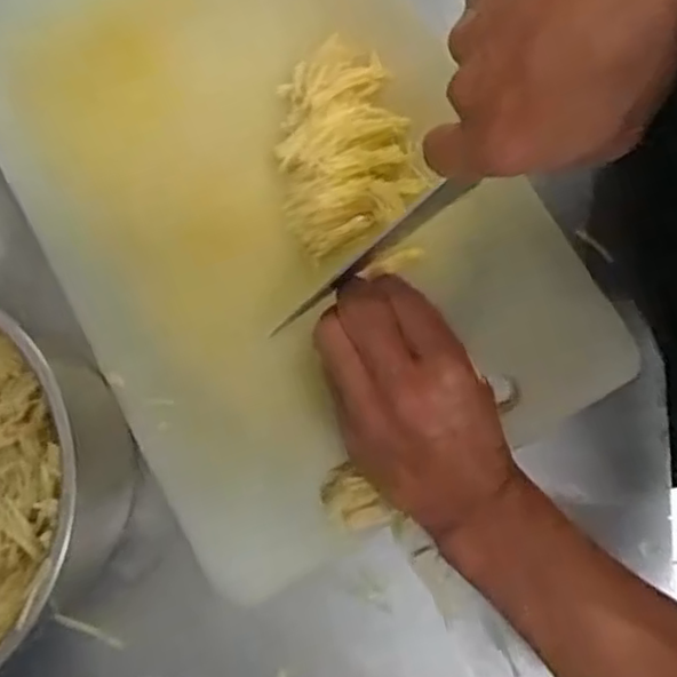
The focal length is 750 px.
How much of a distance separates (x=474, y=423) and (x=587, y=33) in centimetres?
17.5

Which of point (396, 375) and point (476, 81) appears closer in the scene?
point (476, 81)

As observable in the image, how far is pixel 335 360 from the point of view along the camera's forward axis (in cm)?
35.9

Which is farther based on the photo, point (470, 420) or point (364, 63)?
point (364, 63)

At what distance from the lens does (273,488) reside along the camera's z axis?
0.410 metres

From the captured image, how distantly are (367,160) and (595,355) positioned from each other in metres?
0.166

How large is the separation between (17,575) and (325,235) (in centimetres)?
21.6

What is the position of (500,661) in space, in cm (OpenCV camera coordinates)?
(8.3, 16.5, 40.0)

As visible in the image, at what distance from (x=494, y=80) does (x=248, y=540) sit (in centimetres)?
26.2

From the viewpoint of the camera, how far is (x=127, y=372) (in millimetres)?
409

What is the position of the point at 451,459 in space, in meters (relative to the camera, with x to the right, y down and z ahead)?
(0.052, 0.055, 0.348)

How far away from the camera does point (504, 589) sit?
346 mm

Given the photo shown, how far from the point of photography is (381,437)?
35.3 centimetres

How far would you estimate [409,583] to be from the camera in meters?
0.408

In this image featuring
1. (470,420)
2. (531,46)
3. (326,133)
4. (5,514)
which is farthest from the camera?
(326,133)

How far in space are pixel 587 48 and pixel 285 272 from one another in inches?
8.47

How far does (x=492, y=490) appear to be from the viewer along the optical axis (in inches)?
13.91

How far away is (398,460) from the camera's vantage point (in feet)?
1.156

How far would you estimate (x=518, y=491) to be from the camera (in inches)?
13.86

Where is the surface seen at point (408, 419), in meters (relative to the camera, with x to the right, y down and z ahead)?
(0.032, 0.036, 0.343)

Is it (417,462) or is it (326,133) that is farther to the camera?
(326,133)

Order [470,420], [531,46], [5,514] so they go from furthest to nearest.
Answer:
[470,420], [5,514], [531,46]

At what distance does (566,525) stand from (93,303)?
0.269 m
